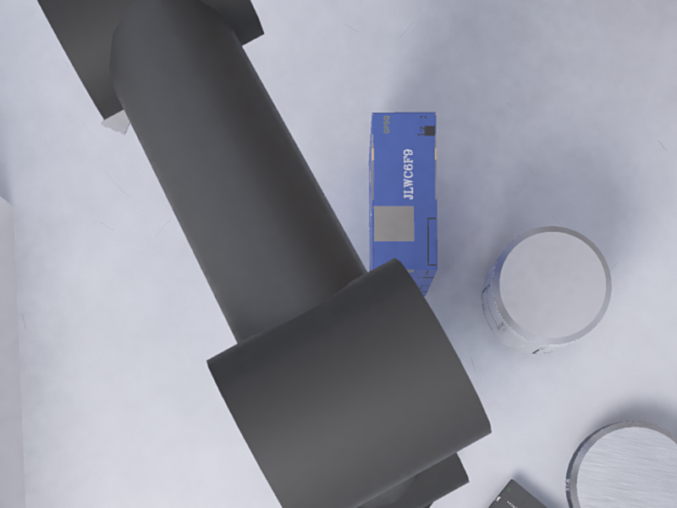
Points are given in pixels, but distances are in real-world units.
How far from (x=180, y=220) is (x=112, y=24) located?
105 mm

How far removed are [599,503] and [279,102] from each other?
0.34 metres

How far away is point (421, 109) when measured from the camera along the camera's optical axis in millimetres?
1300

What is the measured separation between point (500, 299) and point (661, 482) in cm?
17.4

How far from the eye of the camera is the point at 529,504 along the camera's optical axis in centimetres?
125.4

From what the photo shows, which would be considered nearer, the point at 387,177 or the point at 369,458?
the point at 369,458

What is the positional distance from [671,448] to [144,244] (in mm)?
377

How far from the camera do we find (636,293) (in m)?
1.28

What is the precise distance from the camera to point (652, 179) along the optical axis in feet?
4.25

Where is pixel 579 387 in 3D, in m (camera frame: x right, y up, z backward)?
(0.162, -0.090, -1.279)

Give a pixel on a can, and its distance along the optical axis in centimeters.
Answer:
(546, 290), 117.6 centimeters

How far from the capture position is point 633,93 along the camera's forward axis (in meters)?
1.30

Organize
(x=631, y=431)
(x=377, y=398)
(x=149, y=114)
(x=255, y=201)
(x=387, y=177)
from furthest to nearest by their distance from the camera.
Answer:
(x=631, y=431)
(x=387, y=177)
(x=149, y=114)
(x=255, y=201)
(x=377, y=398)

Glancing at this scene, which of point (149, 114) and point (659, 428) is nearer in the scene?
point (149, 114)

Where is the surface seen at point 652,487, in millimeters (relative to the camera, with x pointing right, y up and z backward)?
(204, -151, -1236)

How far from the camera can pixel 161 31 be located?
84.4 centimetres

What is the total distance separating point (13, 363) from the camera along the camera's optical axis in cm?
125.7

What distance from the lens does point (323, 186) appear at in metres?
1.29
